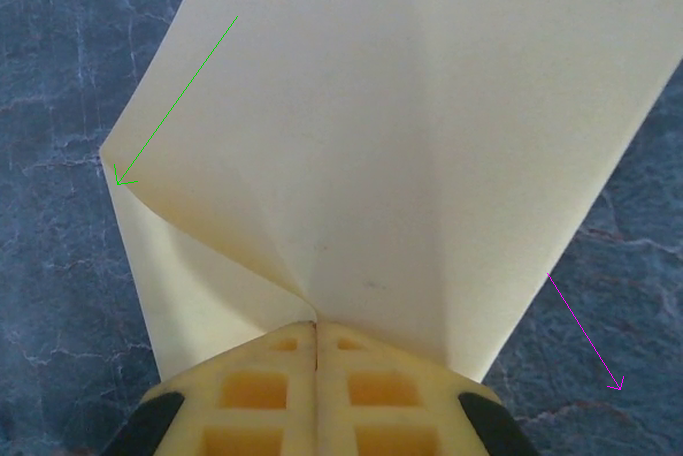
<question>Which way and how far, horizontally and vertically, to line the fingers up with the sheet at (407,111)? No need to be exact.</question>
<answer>16 mm right, 46 mm up.</answer>
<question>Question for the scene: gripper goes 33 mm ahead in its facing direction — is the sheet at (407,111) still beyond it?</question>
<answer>No.</answer>
